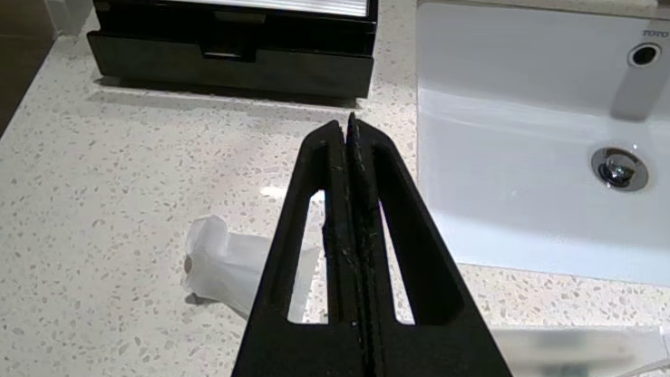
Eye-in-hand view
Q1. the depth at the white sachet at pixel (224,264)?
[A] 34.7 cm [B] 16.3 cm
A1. A

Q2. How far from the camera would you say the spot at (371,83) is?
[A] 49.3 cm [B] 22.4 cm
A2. A

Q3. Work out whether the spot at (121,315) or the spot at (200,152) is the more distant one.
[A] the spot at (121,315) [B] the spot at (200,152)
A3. B

